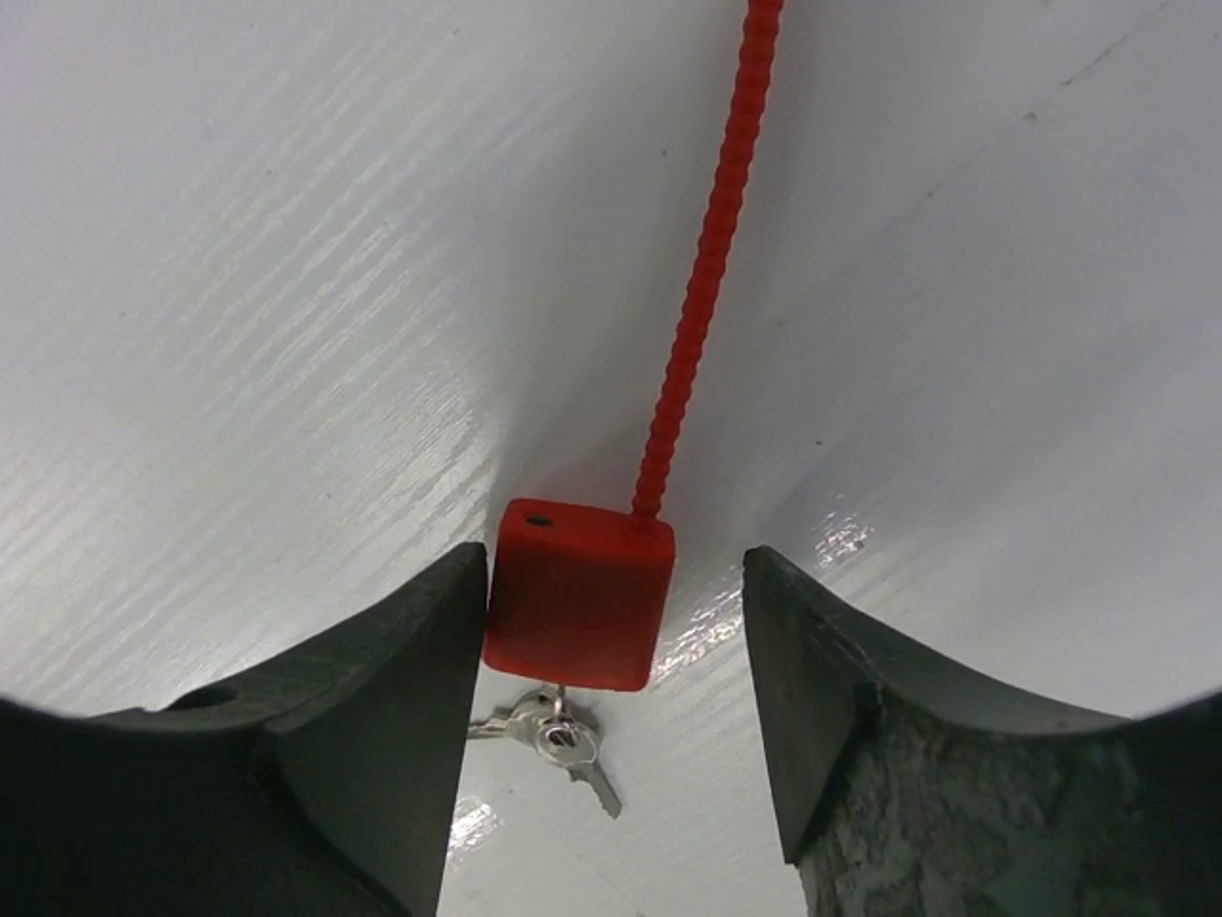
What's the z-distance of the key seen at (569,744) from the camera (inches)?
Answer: 6.8 inches
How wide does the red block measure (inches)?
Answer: 1.3 inches
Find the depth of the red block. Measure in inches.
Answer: 5.4 inches
